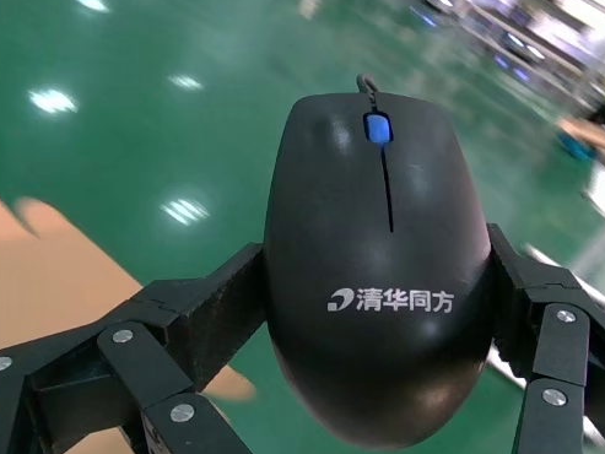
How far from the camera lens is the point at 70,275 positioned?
0.491 metres

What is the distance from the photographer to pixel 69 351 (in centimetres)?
10.3

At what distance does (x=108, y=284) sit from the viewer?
0.507 meters

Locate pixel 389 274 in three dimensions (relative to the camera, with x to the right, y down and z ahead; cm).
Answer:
(2.0, 1.1, 12.0)

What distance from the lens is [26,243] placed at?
496 millimetres

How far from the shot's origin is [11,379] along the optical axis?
9.6 cm

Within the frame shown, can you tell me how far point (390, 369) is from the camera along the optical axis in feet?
0.380

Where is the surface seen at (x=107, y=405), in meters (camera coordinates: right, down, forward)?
(-0.037, 0.034, 0.104)

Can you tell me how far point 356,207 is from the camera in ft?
0.416

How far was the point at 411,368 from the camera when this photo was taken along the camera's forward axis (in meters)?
0.116

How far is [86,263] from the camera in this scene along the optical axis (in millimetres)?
515

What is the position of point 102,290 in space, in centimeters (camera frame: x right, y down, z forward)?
(-17.8, 5.7, 49.7)
